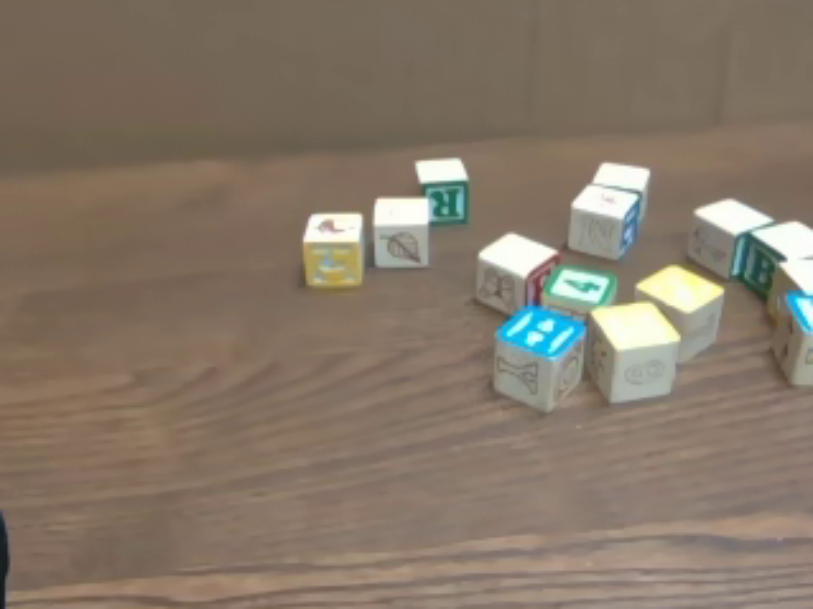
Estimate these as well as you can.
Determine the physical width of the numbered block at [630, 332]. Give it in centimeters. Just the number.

3.6

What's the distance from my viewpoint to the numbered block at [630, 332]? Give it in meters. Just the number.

0.359

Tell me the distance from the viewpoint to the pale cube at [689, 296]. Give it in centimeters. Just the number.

38.2

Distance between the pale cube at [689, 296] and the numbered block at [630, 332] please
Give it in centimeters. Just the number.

4.4

